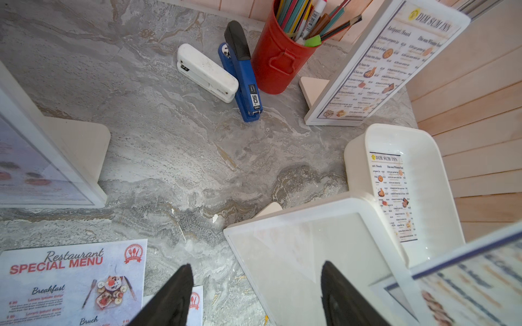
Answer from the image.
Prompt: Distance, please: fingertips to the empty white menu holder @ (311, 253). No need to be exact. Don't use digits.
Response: sixty-seven millimetres

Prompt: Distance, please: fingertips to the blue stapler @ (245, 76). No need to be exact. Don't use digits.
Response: two hundred eighty millimetres

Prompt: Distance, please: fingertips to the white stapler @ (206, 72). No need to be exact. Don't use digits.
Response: two hundred eighty millimetres

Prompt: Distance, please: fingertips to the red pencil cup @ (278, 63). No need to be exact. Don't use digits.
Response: two hundred eighty-nine millimetres

